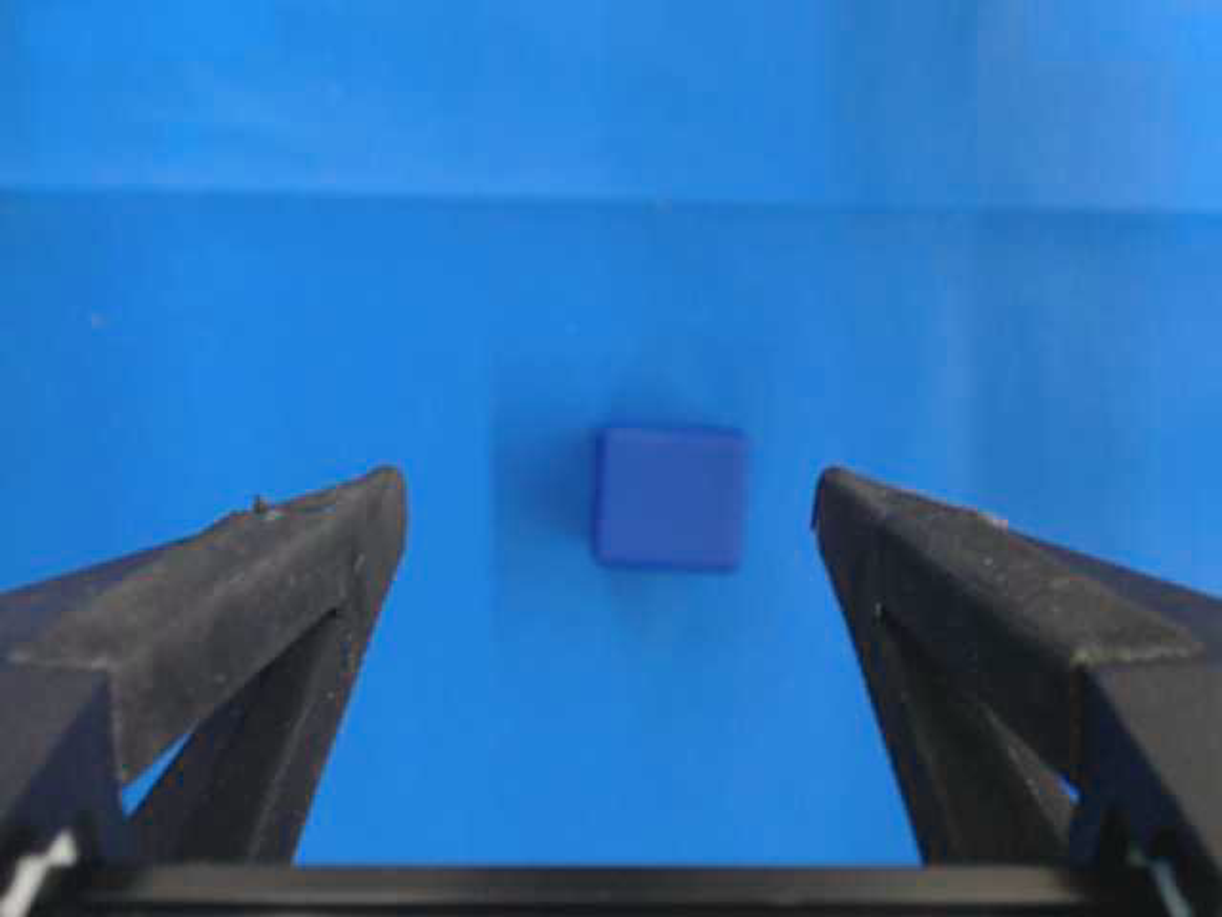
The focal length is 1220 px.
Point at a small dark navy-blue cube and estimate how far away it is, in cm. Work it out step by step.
Pixel: (671, 495)
Edge pixels: (593, 494), (748, 500)
Span in the image = √((748 − 593)² + (500 − 494)²) = 155 px
Real span ≈ 4.1 cm
Distance from the camera = focal length × real span / span in the image = 1220 × 4.1 / 155 = 32.3 cm
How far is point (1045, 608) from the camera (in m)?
0.103
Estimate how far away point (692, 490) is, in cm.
31.9
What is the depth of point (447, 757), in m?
0.359
